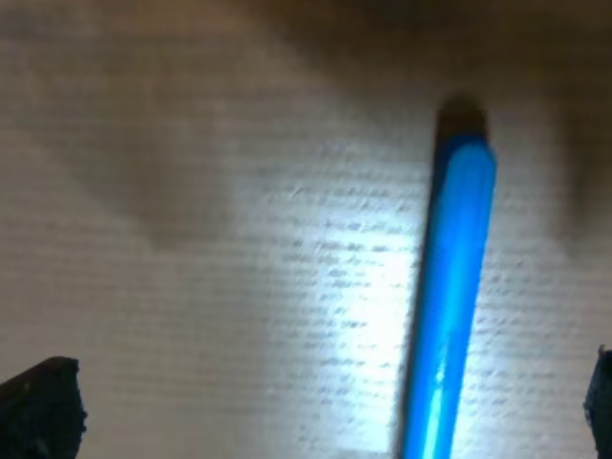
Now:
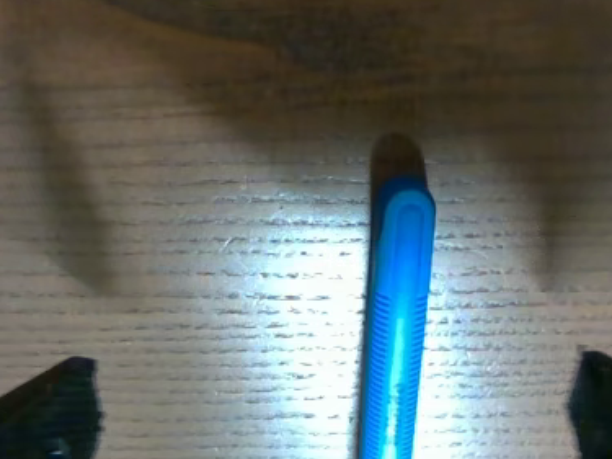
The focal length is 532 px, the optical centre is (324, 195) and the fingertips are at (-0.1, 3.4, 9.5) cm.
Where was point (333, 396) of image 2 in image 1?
[384, 346]
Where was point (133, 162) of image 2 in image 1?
[214, 111]
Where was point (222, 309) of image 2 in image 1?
[286, 256]
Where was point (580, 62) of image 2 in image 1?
out of view
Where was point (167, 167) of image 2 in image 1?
[244, 117]
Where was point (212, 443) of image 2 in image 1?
[269, 383]
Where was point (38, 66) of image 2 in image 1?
[138, 20]
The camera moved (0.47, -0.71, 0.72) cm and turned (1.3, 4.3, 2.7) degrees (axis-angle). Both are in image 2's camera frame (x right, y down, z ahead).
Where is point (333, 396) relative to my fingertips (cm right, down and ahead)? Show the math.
Same point in image 1: (384, 346)
Lens distortion: small
Corrected for the turn = (384, 346) rotated by (-1.3, -4.3, -2.7) degrees = (351, 356)
Parallax in y = 356 - 396 = -40 px
Pixels from centre = 356 - 195 = 161 px
Depth = (focal length × move down - pixels from centre × move ahead) / parallax = (532 × (-0.71) - 161 × 0.72) / (-40) = (-377.72 - 115.92) / (-40) = -493.64 / (-40) = 12.3 cm
Right of the camera = (x - centre x) × depth / focal length = (333 - 324) × 12.3 / 532 = 0.2 cm
Down from the camera = (y - centre y) × depth / focal length = (396 - 195) × 12.3 / 532 = 4.6 cm
From the fingertips = (right, down, depth) - fingertips = (0.2, 4.6, 12.3) - (-0.1, 3.4, 9.5) = (0.3, 1.2, 2.8) cm
Would closing now pinch that exact spot? no
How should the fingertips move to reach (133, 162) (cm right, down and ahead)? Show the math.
Same point in image 1: (214, 111)
Lens distortion: small
Corrected for the turn = (214, 111) rotated by (-1.3, -4.3, -2.7) degrees = (168, 128)
Parallax in x = 168 - 133 = 35 px
Pixels from centre = 168 - 324 = -156 px
Depth = (focal length × move right - pixels from centre × move ahead) / parallax = (532 × 0.47 - (-156) × 0.72) / 35 = (250.04 - (-112.32)) / 35 = 362.36 / 35 = 10.4 cm
Right of the camera = (x - centre x) × depth / focal length = (133 - 324) × 10.4 / 532 = -3.7 cm
Down from the camera = (y - centre y) × depth / focal length = (162 - 195) × 10.4 / 532 = -0.6 cm
From the fingertips = (right, down, depth) - fingertips = (-3.7, -0.6, 10.4) - (-0.1, 3.4, 9.5) = (-3.6, -4.0, 0.9) cm
Would closing now pinch that exact spot? no
